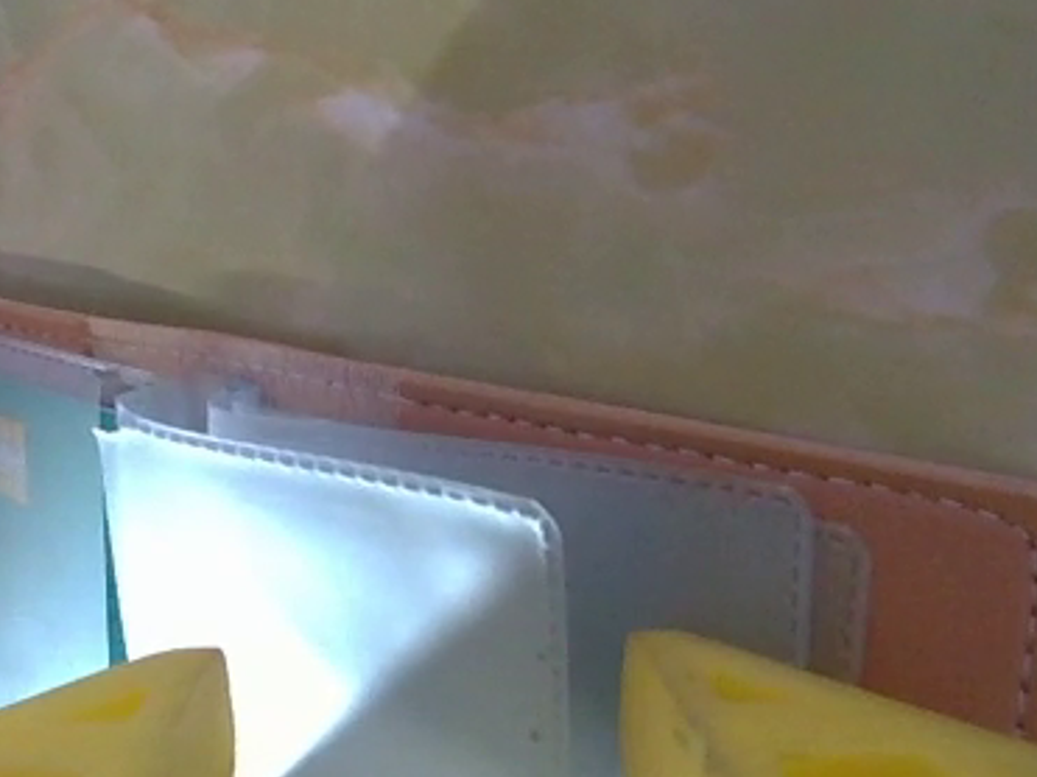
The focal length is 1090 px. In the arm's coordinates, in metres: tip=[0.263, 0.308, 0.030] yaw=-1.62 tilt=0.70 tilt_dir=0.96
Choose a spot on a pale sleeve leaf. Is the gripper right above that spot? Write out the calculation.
Pale sleeve leaf: pixel (342, 627)
Where the gripper would land: (495, 642)
Offset right in the image ≈ -0.017 m
Offset up in the image ≈ -0.001 m
Image right, in the arm's axes = (cos(yaw), sin(yaw)) = (cos(-1.62), sin(-1.62)) = (-0.049, -0.999)
Image up, in the arm's axes = (-sin(yaw), cos(yaw)) = (0.999, -0.049)
Move = offset right × image right + offset up × image up = -0.017 × (-0.049, -0.999) + (-0.001) × (0.999, -0.049) = (0.000, 0.017) m
New position = tip + move = (0.263, 0.308) + (0.000, 0.017) = (0.263, 0.325) m
Distance to move = √(0.000² + 0.017²) = 0.017 m
Lined up (within 0.02 m)? 0.017 < 0.02, so yes
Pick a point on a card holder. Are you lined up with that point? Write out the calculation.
Card holder: pixel (957, 571)
Where the gripper would land: (495, 642)
Offset right in the image ≈ 0.038 m
Offset up in the image ≈ 0.013 m
Image right, in the arm's axes = (cos(yaw), sin(yaw)) = (cos(-1.62), sin(-1.62)) = (-0.049, -0.999)
Image up, in the arm's axes = (-sin(yaw), cos(yaw)) = (0.999, -0.049)
Move = offset right × image right + offset up × image up = 0.038 × (-0.049, -0.999) + 0.013 × (0.999, -0.049) = (0.011, -0.039) m
New position = tip + move = (0.263, 0.308) + (0.011, -0.039) = (0.274, 0.269) m
Distance to move = √(0.011² + (-0.039)²) = 0.041 m
Lined up (within 0.02 m)? 0.041 ≥ 0.02, so no
